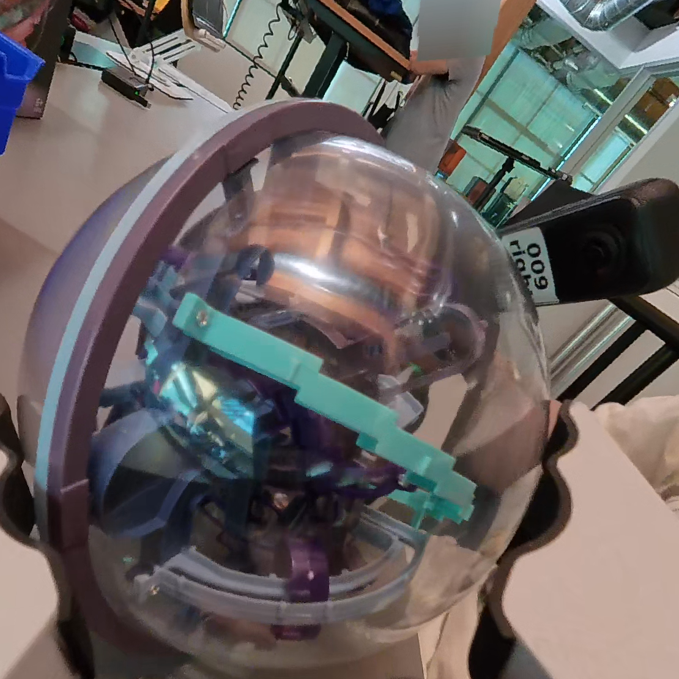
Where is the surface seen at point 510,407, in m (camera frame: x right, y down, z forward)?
(0.040, 0.017, 0.121)

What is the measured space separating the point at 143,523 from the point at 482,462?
7.8 cm

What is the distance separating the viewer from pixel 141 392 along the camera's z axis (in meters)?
0.098

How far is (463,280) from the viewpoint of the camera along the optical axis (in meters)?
0.123

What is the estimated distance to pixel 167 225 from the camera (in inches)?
3.97

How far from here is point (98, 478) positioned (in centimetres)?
9.4

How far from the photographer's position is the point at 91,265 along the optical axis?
98mm

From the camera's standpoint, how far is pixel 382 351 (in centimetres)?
11.0

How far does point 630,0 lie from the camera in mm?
4389

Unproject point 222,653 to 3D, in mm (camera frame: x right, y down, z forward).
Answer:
(-28, 76, 104)

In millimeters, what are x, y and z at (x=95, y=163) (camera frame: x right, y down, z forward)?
(-249, -172, 514)

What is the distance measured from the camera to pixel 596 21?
4.741 meters

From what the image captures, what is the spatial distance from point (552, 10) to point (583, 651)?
594.2cm

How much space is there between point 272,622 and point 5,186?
1.265 ft

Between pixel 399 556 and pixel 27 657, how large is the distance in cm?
7.8

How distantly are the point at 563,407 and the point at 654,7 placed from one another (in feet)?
19.183

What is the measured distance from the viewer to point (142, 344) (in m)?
0.100

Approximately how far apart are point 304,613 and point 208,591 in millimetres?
22
